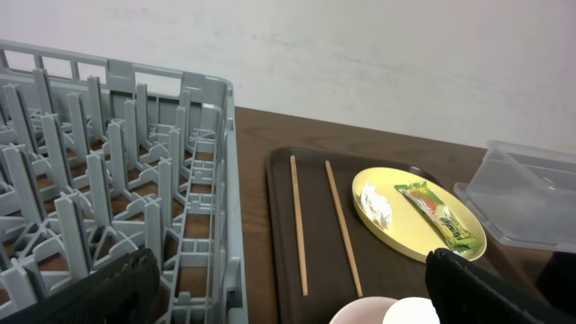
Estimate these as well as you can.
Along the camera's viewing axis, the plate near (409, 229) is 38.3 cm out.
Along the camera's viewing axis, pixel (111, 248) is 24.3 cm out.
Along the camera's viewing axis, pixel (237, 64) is 55.5 cm out.
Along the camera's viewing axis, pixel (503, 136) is 71.7 cm out.
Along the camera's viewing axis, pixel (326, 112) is 62.8 cm out.
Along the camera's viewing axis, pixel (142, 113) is 38.2 cm out.
